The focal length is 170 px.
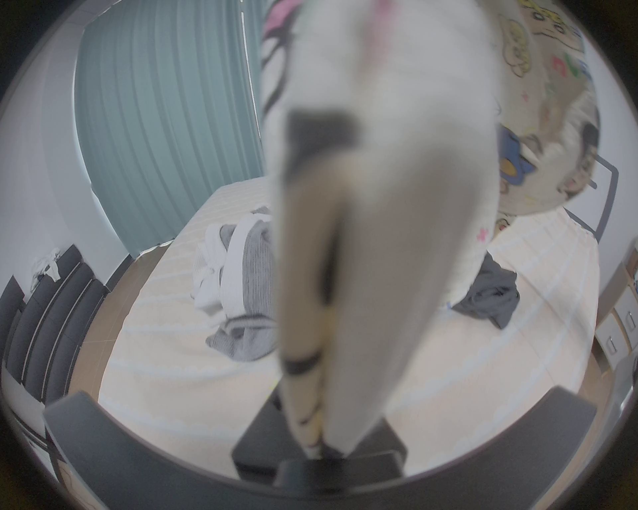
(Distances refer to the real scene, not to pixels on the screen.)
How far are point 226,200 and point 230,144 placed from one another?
0.727 m

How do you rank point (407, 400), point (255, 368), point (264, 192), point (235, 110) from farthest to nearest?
point (235, 110) > point (264, 192) > point (255, 368) > point (407, 400)

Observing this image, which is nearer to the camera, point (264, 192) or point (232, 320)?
point (232, 320)

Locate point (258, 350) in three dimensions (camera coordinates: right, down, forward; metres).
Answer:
(-0.071, 0.112, 0.179)

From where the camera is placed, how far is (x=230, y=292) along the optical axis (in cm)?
15.7

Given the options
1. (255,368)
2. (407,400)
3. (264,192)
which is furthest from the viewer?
(264,192)

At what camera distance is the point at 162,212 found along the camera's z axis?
4.071 feet

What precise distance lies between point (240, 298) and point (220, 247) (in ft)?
0.277

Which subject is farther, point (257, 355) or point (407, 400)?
point (257, 355)

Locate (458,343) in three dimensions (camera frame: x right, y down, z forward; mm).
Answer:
(176, 111, 163)

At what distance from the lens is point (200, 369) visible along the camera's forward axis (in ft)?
0.565

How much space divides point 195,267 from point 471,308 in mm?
428

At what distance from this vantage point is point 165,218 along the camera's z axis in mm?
1289

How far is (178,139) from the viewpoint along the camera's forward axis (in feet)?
3.121

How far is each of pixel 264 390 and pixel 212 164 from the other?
1.559 meters

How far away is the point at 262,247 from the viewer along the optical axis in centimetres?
18.5

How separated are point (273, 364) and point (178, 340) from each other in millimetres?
169

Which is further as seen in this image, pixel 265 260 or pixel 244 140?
pixel 244 140

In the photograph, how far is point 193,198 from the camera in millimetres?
1278

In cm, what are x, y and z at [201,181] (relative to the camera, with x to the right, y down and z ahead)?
(-99.2, -62.5, 121.6)

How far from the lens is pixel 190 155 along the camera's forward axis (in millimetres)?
1061

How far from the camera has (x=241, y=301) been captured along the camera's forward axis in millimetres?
157

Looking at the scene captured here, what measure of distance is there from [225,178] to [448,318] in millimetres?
1602
